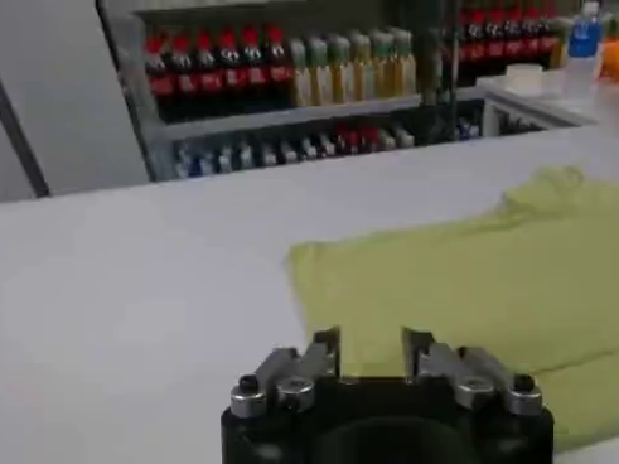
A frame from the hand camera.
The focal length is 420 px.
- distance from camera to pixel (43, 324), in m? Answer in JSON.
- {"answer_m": 0.421}
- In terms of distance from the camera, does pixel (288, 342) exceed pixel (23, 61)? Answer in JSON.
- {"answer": false}
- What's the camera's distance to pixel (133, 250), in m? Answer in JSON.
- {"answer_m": 0.531}
